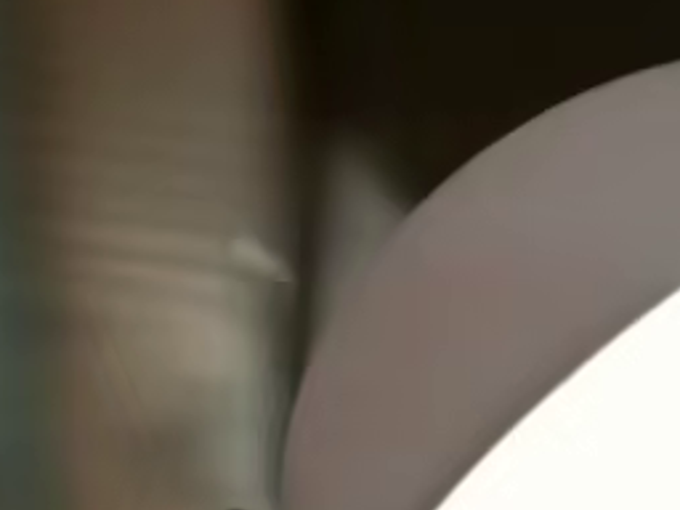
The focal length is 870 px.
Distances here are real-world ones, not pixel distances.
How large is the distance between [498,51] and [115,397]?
0.370ft

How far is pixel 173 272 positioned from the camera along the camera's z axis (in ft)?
0.603

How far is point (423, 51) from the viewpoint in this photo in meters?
0.163

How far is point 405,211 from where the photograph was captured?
6.87 inches

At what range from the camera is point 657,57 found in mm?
162

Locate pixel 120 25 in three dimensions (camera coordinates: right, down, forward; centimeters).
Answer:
(-4.3, -4.5, 16.5)

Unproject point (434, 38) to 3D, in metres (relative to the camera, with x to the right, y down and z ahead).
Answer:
(0.017, -0.040, 0.162)

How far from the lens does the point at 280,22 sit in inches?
6.42

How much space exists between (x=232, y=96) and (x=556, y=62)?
0.061m

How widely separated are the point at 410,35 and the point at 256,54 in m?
0.029

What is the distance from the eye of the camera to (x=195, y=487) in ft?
0.669

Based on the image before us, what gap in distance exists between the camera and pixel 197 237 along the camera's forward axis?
7.11 inches

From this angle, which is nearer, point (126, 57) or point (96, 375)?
point (126, 57)

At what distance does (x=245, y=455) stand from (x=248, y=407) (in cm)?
1.3

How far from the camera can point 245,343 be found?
0.189 meters

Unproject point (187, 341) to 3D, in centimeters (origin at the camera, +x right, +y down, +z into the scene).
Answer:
(-3.4, 1.9, 19.0)

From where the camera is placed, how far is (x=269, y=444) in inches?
7.79

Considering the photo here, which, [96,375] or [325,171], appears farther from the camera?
[96,375]

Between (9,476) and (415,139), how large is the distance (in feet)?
0.420
